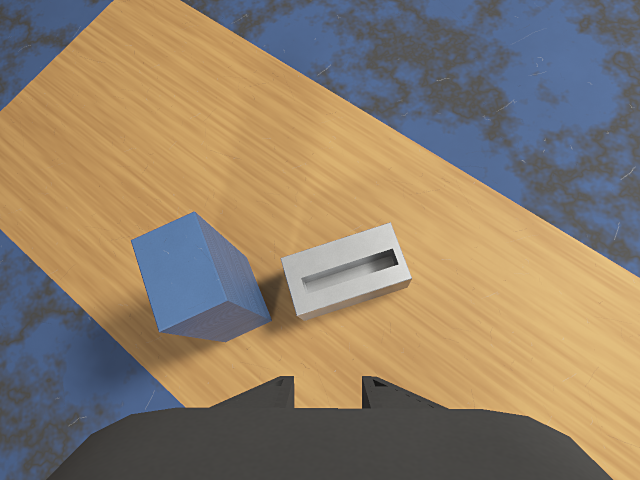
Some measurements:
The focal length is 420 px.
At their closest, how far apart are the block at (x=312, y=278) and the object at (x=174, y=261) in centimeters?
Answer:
2.7
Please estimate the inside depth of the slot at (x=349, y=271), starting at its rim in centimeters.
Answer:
2.3
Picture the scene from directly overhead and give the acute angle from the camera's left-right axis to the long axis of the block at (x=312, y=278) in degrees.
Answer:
17
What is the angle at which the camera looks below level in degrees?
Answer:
72
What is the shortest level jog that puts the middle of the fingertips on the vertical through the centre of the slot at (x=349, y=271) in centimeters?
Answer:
7.9
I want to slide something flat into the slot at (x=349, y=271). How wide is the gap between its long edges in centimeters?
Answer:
1.4
